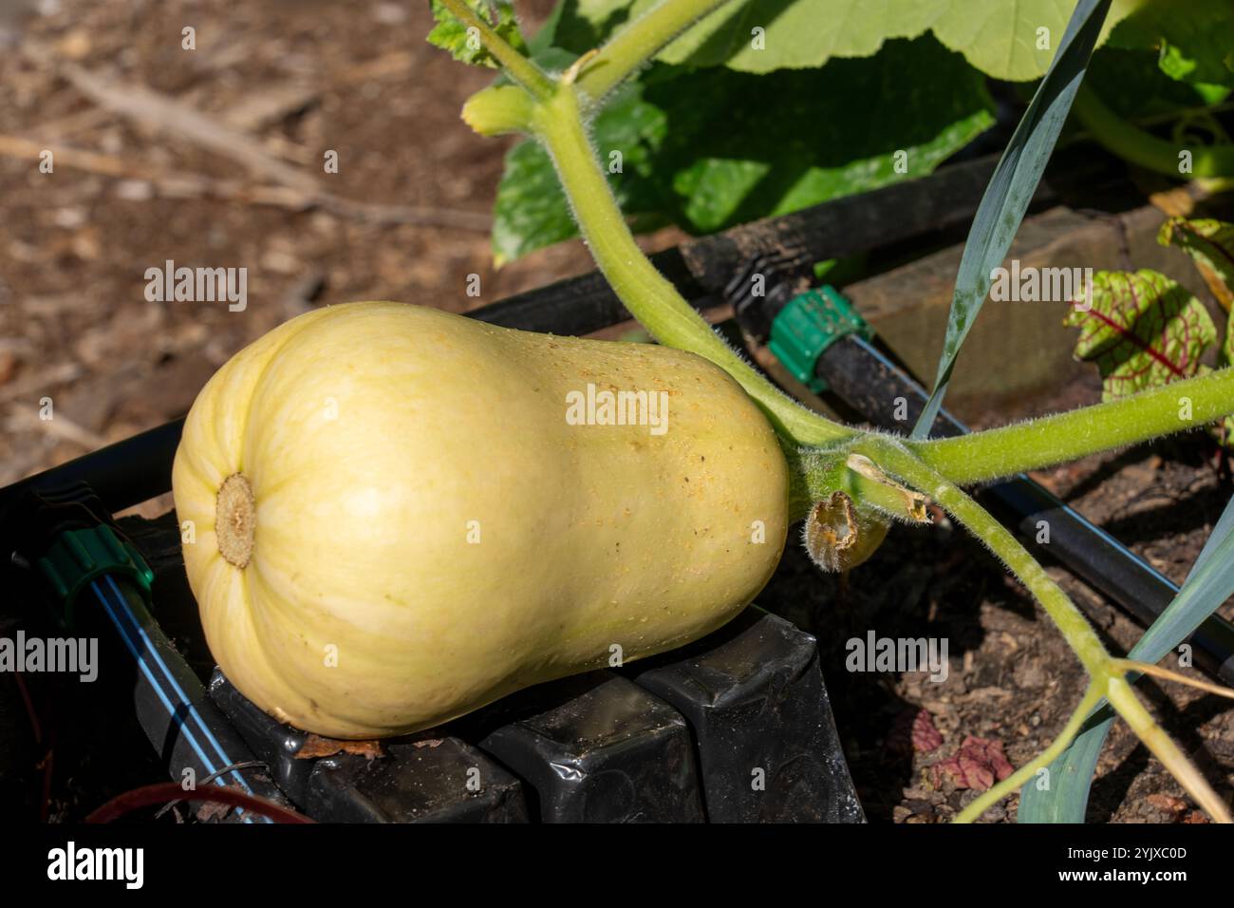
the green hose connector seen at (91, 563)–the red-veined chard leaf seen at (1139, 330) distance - 0.45 metres.
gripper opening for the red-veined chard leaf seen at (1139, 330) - 0.06 metres.
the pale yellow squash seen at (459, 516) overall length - 0.19 metres.
